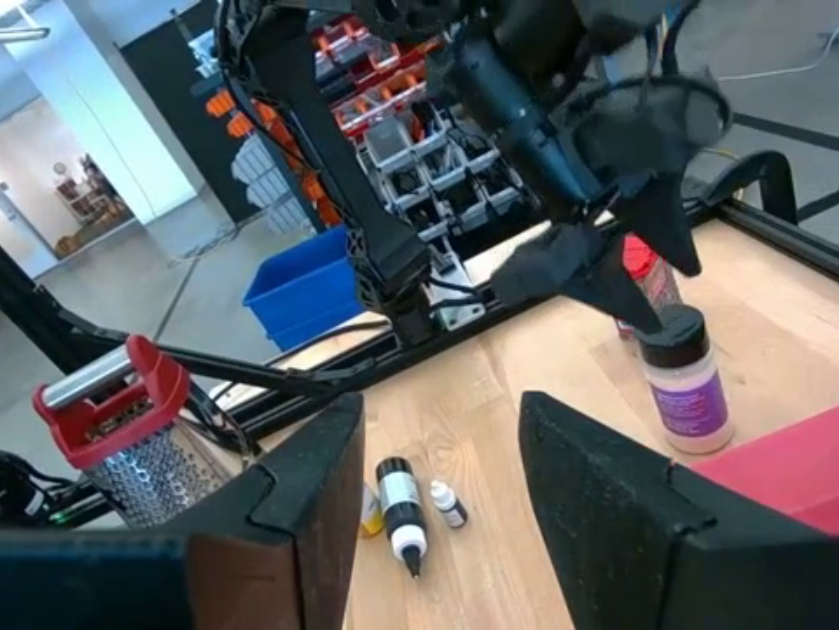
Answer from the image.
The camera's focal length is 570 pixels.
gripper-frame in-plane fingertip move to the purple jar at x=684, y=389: 20cm right / 13cm down.
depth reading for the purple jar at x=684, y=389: 39cm.
